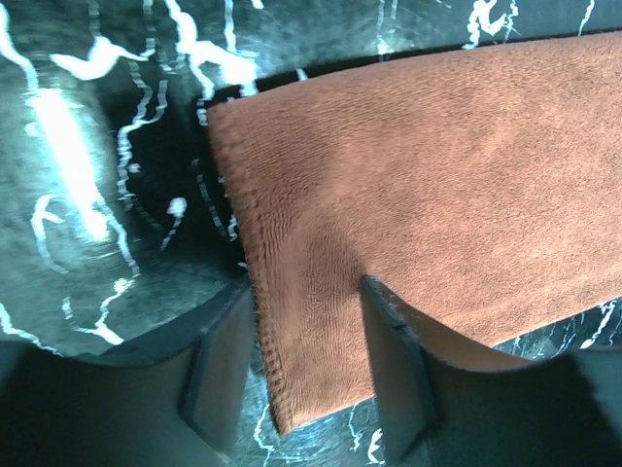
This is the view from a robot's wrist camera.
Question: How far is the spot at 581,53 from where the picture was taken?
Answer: Roughly 14.3 centimeters.

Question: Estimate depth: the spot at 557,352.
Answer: 27.3 centimeters.

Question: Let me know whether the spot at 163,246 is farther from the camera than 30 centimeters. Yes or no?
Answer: no

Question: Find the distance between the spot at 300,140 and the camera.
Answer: The camera is 11.5 centimeters from the spot at 300,140.

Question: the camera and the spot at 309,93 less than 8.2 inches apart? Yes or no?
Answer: yes

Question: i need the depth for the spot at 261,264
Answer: The depth is 12.6 centimeters.

